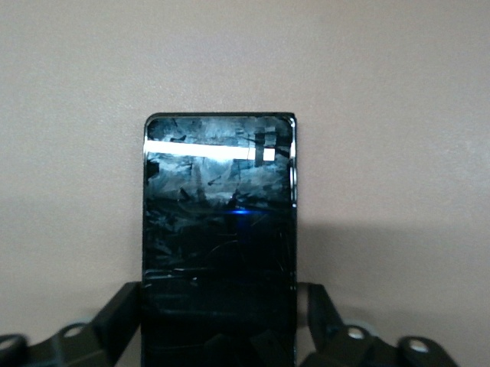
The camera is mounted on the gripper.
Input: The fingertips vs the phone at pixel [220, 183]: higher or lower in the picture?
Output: lower
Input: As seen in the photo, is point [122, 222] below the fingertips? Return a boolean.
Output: false
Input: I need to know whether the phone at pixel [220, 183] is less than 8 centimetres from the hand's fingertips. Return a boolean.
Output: true
